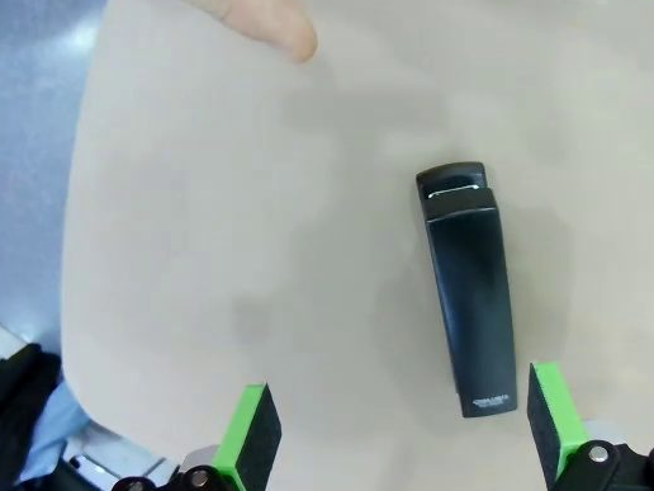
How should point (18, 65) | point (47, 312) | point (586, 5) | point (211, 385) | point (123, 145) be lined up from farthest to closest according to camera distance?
point (47, 312) → point (18, 65) → point (211, 385) → point (123, 145) → point (586, 5)

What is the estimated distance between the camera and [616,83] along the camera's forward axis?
0.183 m

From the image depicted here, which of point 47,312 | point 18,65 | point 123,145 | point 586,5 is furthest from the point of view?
point 47,312

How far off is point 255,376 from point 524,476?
0.593 feet

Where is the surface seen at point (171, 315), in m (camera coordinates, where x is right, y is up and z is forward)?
(-0.093, -0.041, 0.263)

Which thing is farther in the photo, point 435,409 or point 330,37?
point 435,409

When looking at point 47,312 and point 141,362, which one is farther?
point 47,312

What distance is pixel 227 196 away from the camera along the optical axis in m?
0.237

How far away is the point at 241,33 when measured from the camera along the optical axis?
0.207 meters

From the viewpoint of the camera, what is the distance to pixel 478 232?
0.522 ft

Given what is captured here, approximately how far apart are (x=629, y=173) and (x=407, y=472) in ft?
0.712

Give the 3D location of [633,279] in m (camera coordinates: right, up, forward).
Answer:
(0.161, -0.017, 0.205)

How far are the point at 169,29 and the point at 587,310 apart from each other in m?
0.269

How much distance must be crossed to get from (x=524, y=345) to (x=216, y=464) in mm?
181

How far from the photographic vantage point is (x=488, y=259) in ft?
0.532

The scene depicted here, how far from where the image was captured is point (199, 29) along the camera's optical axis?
0.217m

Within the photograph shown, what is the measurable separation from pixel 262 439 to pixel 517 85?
0.605 ft

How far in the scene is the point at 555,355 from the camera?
22.4 centimetres

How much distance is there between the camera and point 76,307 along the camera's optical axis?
27.8cm

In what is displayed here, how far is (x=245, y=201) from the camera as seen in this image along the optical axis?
0.235 meters

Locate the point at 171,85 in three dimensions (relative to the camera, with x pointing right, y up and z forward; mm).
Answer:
(-84, 85, 228)

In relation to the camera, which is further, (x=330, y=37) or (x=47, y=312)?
(x=47, y=312)

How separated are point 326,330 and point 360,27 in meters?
0.157
